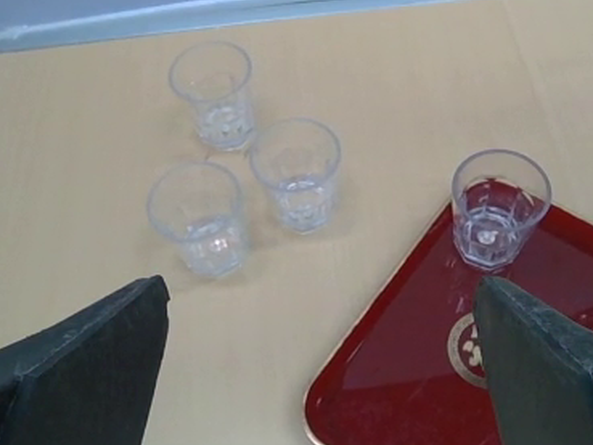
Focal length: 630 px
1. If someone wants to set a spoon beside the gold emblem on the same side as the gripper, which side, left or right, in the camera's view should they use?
left
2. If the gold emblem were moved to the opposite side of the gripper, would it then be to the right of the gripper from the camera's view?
no
